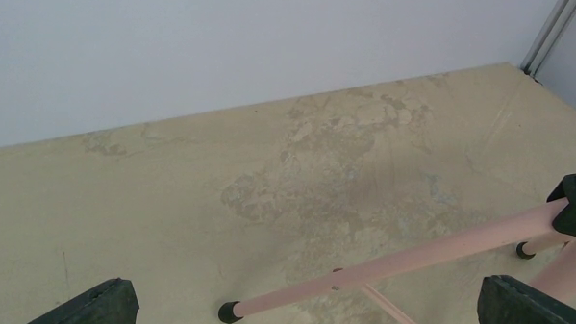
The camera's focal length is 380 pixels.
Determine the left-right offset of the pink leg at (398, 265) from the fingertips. 0.054m right.
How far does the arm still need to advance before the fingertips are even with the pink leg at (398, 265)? 0.101m.
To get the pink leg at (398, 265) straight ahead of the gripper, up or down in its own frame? Down.
